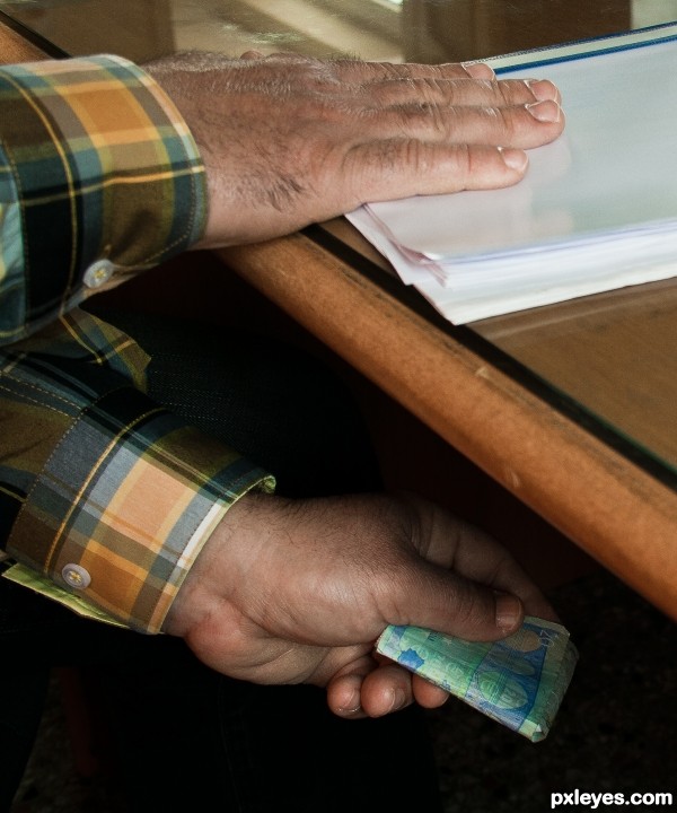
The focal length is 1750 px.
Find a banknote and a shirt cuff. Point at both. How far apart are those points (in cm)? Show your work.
Banknote: at (493, 671), depth ≈ 78.2 cm
Shirt cuff: at (129, 507), depth ≈ 78.2 cm
Difference in the image plane ≈ 17.8 cm
Depth difference = 78.2 - 78.2 = 0.0 cm
Total distance = √(difference in the image plane² + depth difference²) = √(17.8² + 0.0²) = 17.8 cm
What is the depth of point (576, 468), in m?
0.615
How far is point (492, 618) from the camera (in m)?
0.808
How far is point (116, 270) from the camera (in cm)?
78.1
